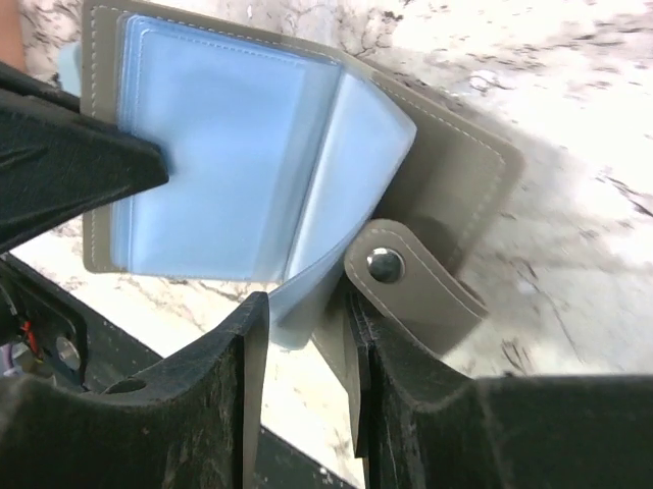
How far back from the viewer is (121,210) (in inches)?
6.26

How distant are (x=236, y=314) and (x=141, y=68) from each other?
3.12 inches

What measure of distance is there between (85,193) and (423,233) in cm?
10.9

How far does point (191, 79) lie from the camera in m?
0.137

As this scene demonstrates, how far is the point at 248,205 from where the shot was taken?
6.57 inches

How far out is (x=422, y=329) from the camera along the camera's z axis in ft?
0.393

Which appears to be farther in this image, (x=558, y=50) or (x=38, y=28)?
(x=38, y=28)

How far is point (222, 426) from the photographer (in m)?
0.081

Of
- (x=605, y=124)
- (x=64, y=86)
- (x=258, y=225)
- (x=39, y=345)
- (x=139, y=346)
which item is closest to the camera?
(x=605, y=124)

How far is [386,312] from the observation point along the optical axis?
119 mm

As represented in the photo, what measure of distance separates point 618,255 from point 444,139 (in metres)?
0.070

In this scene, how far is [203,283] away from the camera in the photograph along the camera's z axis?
252 mm

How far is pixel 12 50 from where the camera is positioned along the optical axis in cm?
26.5

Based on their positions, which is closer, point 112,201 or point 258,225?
point 112,201

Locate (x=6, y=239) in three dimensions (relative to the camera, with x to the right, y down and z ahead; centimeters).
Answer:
(-9.8, -0.1, 13.5)

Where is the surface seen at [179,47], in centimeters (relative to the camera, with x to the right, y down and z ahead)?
(-4.4, -5.9, 13.1)

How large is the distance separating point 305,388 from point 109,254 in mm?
123

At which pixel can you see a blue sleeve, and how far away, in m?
(340,204), 0.142 m
